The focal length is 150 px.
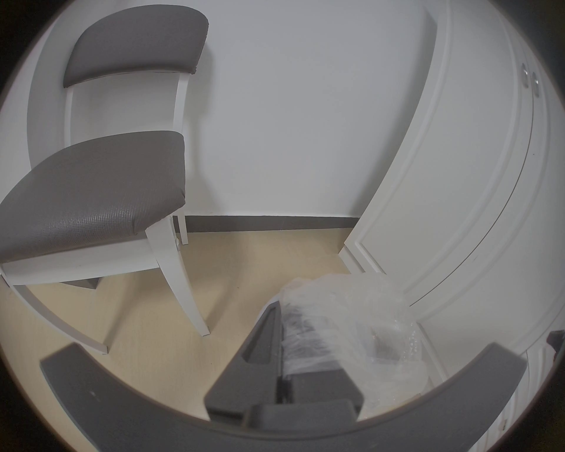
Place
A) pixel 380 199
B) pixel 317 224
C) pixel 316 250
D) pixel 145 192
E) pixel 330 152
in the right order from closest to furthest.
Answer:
pixel 145 192, pixel 380 199, pixel 330 152, pixel 316 250, pixel 317 224

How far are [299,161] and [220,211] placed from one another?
15.23 inches

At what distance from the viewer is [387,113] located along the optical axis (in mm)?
522

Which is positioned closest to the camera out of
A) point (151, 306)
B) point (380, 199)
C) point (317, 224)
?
point (151, 306)

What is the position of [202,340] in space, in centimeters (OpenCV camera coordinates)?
(-22.7, 31.9, 33.5)

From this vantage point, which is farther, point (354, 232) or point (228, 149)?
point (354, 232)

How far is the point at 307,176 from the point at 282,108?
0.298 metres

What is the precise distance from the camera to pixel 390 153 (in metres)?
0.688

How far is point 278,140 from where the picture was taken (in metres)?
0.505

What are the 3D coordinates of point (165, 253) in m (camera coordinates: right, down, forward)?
(-0.122, 0.028, 0.133)

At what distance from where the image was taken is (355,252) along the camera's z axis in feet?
2.137

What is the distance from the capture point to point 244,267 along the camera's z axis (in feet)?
1.889

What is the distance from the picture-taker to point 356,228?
64.4cm

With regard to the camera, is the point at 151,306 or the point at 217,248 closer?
the point at 151,306

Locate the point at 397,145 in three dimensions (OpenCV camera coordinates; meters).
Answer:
(0.635, -0.451, 0.660)

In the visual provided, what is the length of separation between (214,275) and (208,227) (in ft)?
0.768

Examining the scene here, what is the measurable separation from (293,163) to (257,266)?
43.6cm

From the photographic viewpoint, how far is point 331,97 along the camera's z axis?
1.435ft

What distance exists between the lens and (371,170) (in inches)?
28.76

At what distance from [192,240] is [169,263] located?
1.700 feet

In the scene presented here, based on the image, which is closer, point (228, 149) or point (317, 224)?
point (228, 149)

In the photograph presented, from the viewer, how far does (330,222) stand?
0.910 meters

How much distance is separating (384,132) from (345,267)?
705 mm
